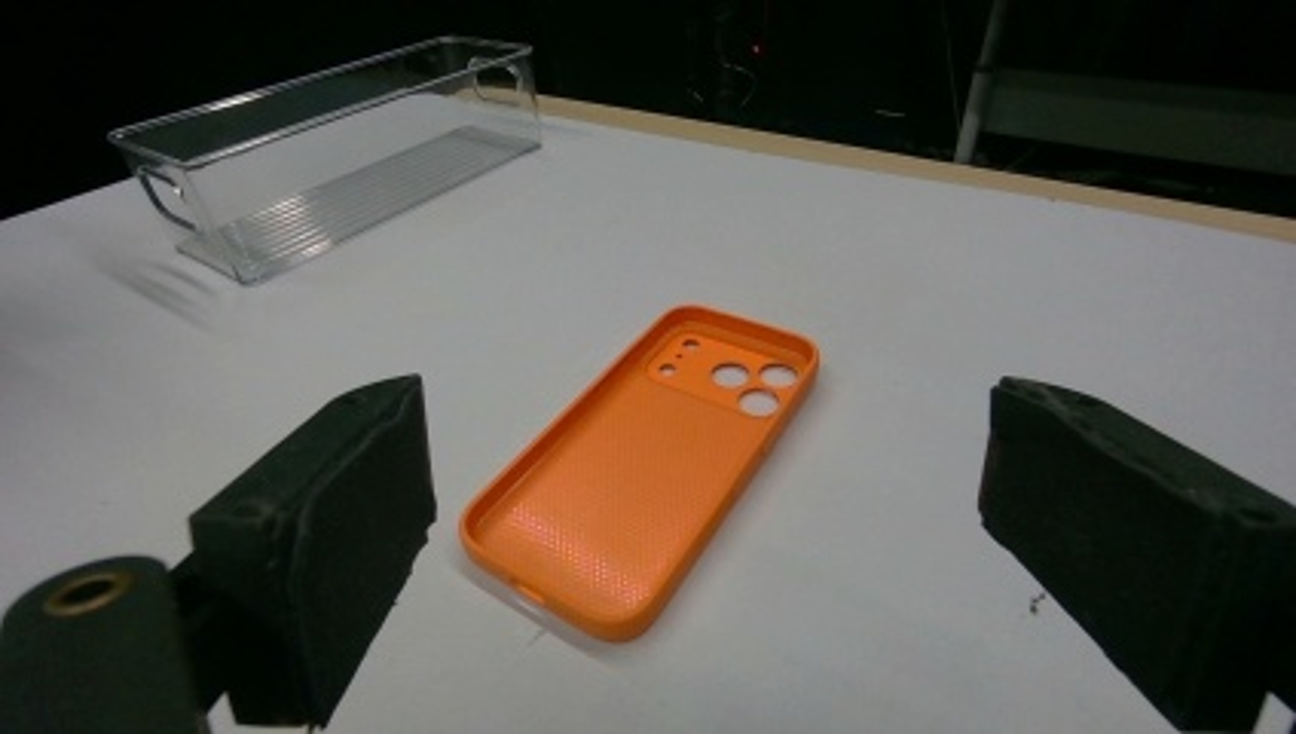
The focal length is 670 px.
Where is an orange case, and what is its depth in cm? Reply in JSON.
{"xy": [591, 524], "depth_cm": 22.9}
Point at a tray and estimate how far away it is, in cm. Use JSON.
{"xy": [282, 166], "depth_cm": 37.4}
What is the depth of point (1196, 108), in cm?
132.1
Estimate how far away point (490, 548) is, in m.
0.22
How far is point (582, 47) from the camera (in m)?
1.64
